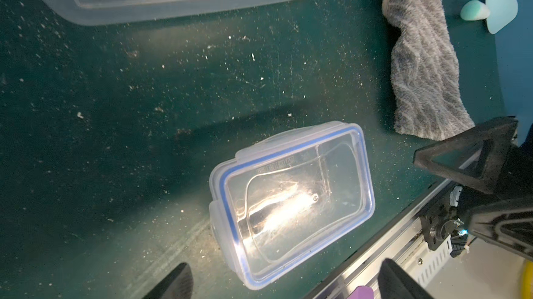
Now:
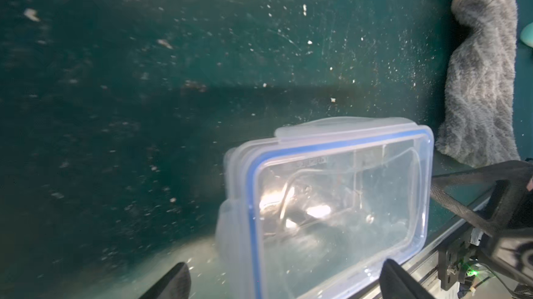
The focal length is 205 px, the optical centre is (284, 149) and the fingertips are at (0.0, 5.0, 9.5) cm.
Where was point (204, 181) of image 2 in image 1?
[201, 194]
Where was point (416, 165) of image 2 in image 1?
[354, 153]
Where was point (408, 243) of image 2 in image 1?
[361, 211]
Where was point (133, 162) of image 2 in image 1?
[152, 190]
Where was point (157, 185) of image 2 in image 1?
[170, 202]
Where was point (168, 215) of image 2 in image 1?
[181, 221]
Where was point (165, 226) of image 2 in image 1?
[180, 230]
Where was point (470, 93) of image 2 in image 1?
[414, 79]
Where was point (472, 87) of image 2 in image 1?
[414, 74]
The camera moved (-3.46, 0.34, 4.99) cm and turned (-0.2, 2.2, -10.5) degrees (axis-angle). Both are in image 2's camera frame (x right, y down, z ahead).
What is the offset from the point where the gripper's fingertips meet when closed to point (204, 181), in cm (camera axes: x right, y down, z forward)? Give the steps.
In image 1: (201, 194)
Lens distortion: small
Corrected for the turn = (201, 194) rotated by (0.2, -2.2, 10.5) degrees = (185, 177)
Shift in x = 185 - 204 = -19 px
Pixels from centre = 185 - 284 = -99 px
Depth = (focal length · move right - pixels from centre · move ahead) / shift = (205 · (-3.46) - (-99) · 4.99) / (-19) = (-709.3 - (-494.01)) / (-19) = -215.29 / (-19) = 11.3 cm
Right of the camera ≈ -4.4 cm
Down from the camera ≈ 1.6 cm
From the fingertips = (right, down, depth) - fingertips = (-4.4, 1.6, 11.3) - (0.0, 5.0, 9.5) = (-4.4, -3.4, 1.8) cm
Between the fingers? no
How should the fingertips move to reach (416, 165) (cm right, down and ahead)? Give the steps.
In image 1: (354, 153)
Lens distortion: small
Corrected for the turn = (354, 153) rotated by (0.2, -2.2, 10.5) degrees = (344, 164)
Shift in x = 344 - 416 = -72 px
Pixels from centre = 344 - 284 = 60 px
Depth = (focal length · move right - pixels from centre · move ahead) / shift = (205 · (-3.46) - 60 · 4.99) / (-72) = (-709.3 - 299.4) / (-72) = -1008.7 / (-72) = 14.0 cm
Right of the camera = (x - centre x) · depth / focal length = (416 - 284) · 14.0 / 205 = 9.0 cm
Down from the camera = (y - centre y) · depth / focal length = (165 - 149) · 14.0 / 205 = 1.1 cm
From the fingertips = (right, down, depth) - fingertips = (9.0, 1.1, 14.0) - (0.0, 5.0, 9.5) = (9.0, -3.9, 4.5) cm
Between the fingers? no
